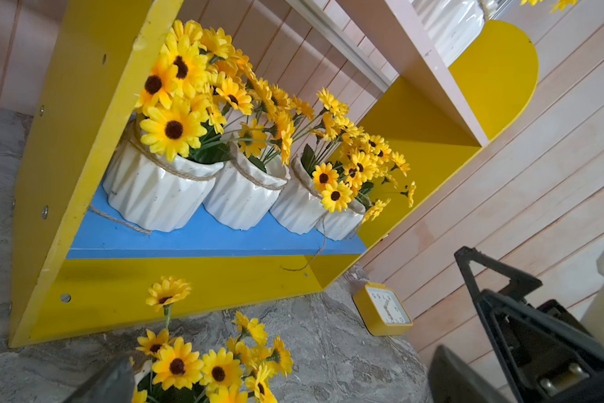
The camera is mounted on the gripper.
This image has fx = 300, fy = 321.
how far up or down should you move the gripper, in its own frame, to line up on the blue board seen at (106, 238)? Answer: 5.5 centimetres down
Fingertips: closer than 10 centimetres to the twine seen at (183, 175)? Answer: no
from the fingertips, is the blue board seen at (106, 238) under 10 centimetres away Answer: no
